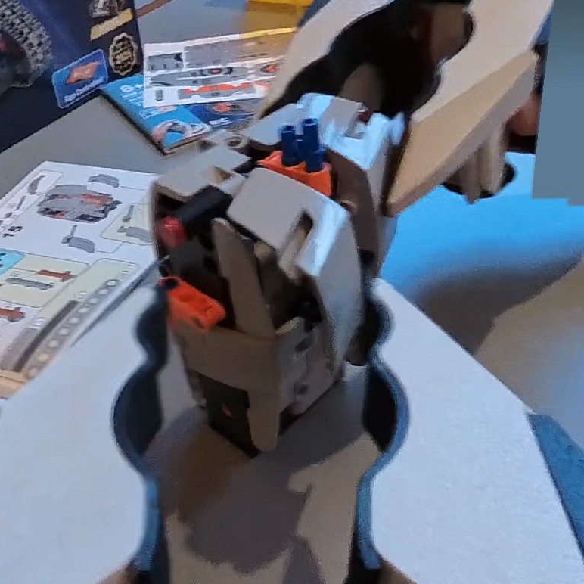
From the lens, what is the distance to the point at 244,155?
0.568ft

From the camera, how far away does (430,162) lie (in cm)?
17.8

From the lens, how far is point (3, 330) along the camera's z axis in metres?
0.28

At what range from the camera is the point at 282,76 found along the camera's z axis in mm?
214

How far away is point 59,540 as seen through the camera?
70 mm

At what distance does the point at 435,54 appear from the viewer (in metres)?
0.25

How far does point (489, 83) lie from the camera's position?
18.4cm
